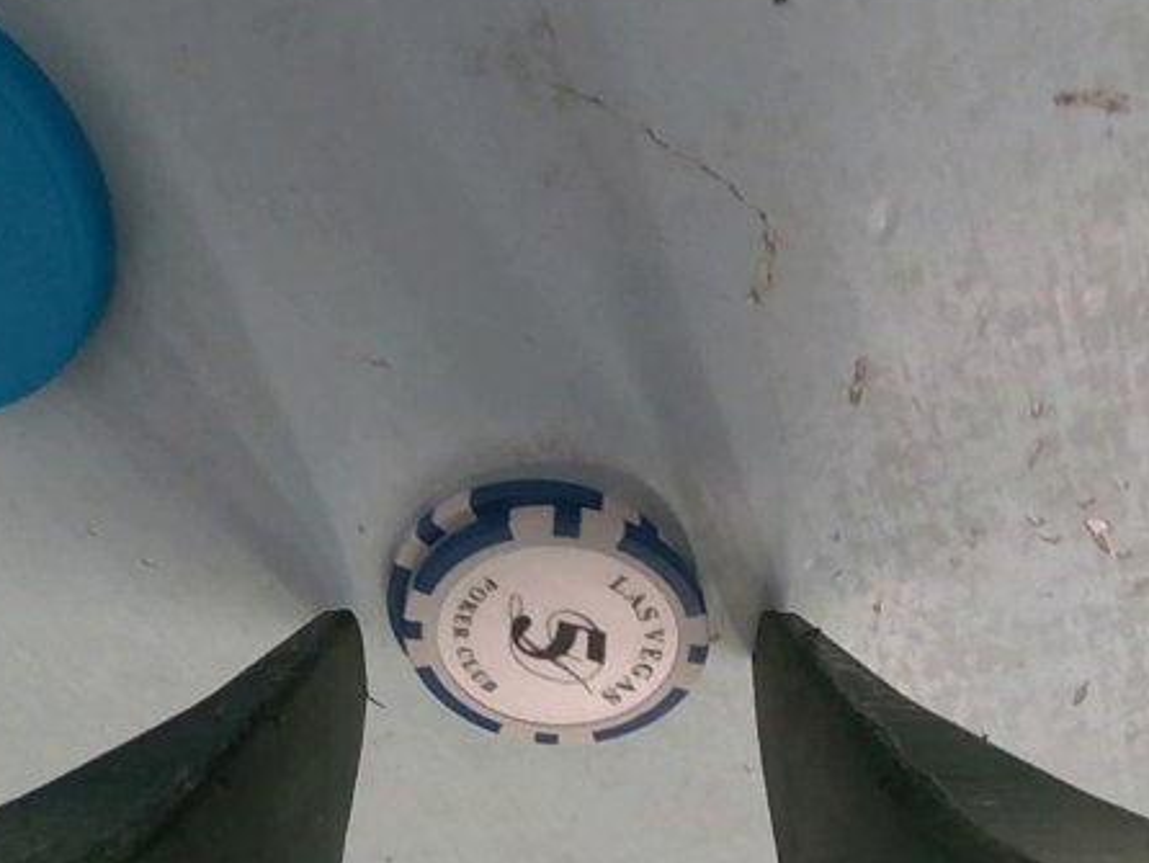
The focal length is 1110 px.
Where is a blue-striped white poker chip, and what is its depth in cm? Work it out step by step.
Location: (557, 637)
Edge pixels: (398, 623), (707, 623)
Span in pixels = 707 - 398 = 309 px
Physical span ~ 4.0 cm
Distance from the camera = focal length * physical span / span in pixels = 1110 * 4.0 / 309 = 14.4 cm
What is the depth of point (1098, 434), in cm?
13.0
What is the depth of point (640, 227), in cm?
11.8
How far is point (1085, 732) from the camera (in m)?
0.160
